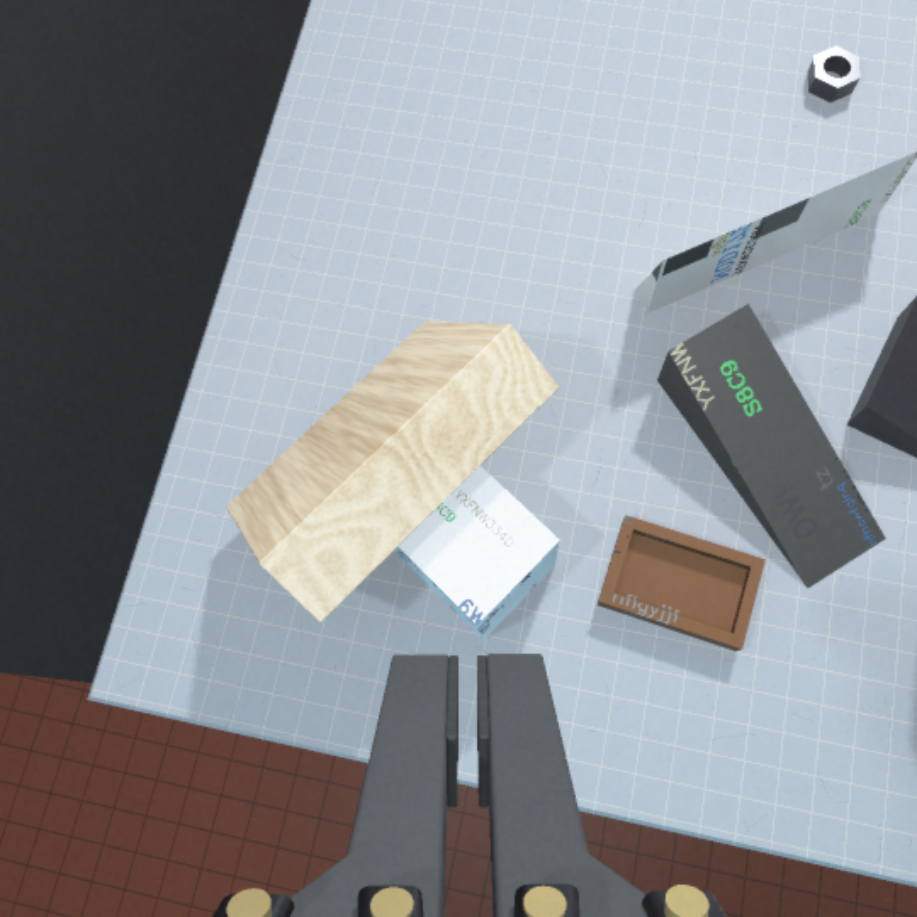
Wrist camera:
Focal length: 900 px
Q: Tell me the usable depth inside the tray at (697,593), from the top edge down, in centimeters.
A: 0.8 centimetres.
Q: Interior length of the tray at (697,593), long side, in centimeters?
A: 6.0 centimetres.
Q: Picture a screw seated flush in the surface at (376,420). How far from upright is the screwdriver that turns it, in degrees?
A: 54 degrees.
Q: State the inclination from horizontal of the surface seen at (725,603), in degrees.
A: 0 degrees.
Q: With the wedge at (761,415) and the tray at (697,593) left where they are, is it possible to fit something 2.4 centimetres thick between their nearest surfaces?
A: No.
